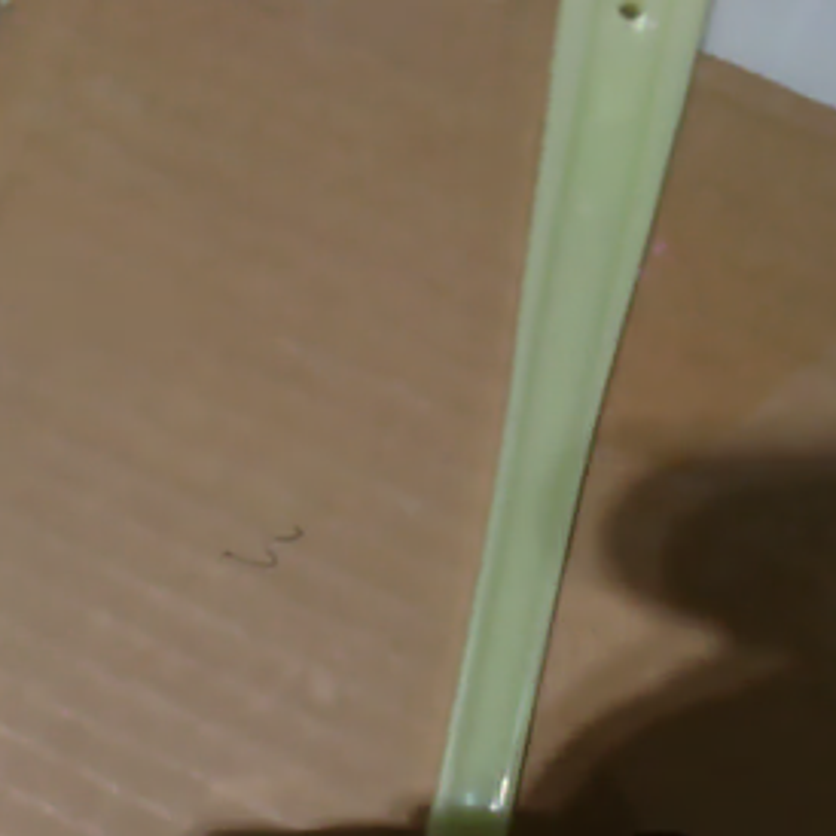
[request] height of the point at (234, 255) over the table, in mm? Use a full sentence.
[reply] Relative to the table, the height of the point at (234, 255) is 0 mm.
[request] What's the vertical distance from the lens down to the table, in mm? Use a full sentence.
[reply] The lens's height over the table is 228 mm.
